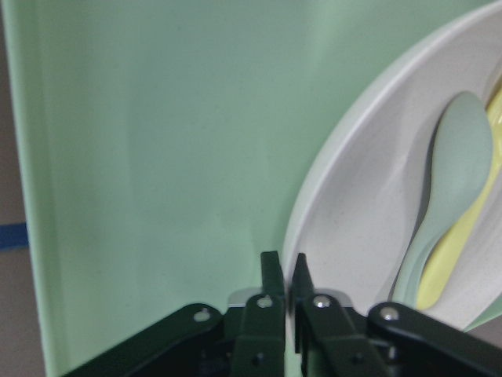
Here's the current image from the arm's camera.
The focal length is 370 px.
Give the two-axis move, ignoring depth, that centers the gripper on the spoon at <463, 143>. Round it. Don't use digits. -> three inches right, two inches up
